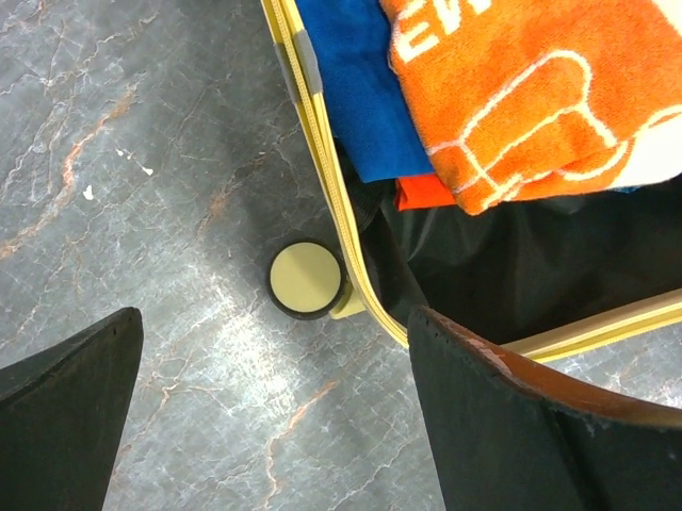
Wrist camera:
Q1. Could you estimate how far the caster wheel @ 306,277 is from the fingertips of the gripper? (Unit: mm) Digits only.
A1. 160

